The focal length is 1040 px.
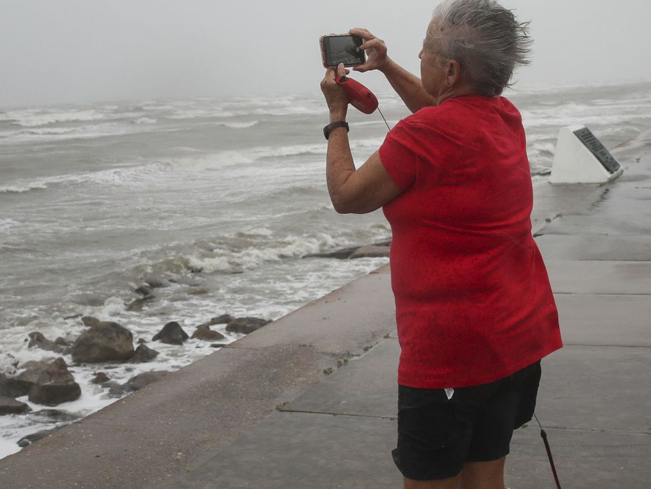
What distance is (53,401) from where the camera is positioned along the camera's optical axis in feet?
24.3

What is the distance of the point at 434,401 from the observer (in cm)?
265

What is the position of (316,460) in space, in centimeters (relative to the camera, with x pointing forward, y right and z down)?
(481, -5, 100)

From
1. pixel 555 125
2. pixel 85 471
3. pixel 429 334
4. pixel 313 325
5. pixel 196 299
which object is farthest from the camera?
pixel 555 125

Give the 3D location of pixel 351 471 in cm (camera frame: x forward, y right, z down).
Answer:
(465, 11, 102)

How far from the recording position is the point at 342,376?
623cm

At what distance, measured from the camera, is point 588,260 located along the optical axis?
9590 millimetres

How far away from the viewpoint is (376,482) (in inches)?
178

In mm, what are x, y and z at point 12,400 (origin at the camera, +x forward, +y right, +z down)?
(7374, -2270, 1130)

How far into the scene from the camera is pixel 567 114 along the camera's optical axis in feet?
158

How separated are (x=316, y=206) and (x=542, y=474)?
1448 cm

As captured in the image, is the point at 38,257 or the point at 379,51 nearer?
the point at 379,51

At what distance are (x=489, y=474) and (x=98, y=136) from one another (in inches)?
1982

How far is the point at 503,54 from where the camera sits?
8.90 feet

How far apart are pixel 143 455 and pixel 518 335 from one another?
298 centimetres

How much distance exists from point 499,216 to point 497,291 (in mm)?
192

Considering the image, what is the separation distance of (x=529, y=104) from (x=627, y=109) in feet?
46.1

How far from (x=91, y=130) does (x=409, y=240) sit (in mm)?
58832

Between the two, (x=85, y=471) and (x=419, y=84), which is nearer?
(x=419, y=84)

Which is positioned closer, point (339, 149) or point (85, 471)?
point (339, 149)

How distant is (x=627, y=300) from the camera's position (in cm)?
790

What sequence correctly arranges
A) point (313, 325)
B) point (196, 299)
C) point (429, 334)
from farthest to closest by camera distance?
point (196, 299), point (313, 325), point (429, 334)

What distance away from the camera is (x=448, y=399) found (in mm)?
2651
